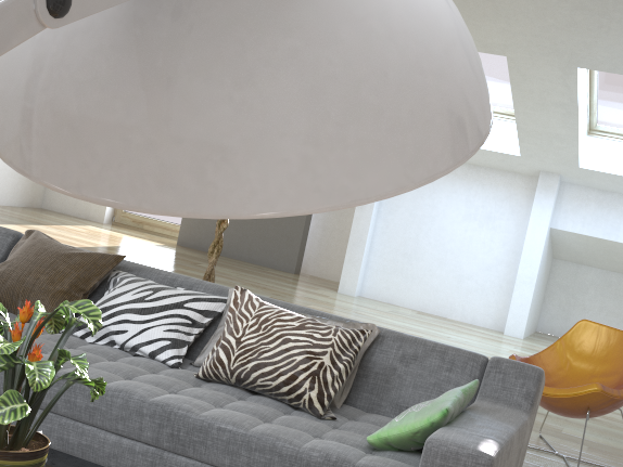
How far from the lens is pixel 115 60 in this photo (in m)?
0.25

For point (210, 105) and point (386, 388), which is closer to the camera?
point (210, 105)

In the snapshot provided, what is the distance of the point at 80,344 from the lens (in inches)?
142

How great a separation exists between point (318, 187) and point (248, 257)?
449 inches

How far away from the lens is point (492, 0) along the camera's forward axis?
285 inches

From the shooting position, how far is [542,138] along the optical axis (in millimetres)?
9049

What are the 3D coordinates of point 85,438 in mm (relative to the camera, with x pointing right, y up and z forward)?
(-730, -663, 3131)

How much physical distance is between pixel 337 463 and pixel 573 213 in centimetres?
746

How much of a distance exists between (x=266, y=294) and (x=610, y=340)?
14.3 ft

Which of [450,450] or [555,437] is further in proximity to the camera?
[555,437]

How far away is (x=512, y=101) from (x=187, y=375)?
5868 millimetres

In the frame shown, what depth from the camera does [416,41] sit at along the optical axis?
0.86 ft

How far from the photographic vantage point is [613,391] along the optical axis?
15.6ft

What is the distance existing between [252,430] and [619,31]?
5.24m

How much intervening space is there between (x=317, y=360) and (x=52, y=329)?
46.7 inches

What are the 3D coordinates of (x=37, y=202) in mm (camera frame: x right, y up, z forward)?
(-3644, 417, 12960)

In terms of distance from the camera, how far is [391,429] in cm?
295

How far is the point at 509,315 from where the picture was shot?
9.80 m

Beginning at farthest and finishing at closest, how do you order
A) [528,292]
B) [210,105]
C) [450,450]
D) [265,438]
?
[528,292]
[265,438]
[450,450]
[210,105]

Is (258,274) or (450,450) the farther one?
(258,274)

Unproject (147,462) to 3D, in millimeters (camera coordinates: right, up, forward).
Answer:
(-518, -723, 3049)

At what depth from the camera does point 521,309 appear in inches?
384

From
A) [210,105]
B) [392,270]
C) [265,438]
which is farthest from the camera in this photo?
[392,270]
